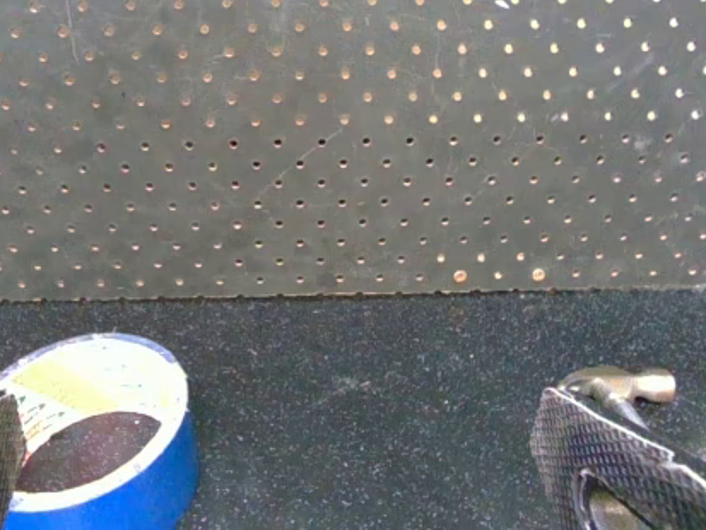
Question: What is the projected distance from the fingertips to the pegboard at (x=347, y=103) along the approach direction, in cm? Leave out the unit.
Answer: 23.7

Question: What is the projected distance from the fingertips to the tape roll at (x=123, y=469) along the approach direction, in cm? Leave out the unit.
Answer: 6.6

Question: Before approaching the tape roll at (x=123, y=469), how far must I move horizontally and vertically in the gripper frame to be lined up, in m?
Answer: left 0.059, then down 0.104

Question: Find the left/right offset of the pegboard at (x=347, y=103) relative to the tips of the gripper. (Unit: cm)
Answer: right 3.4

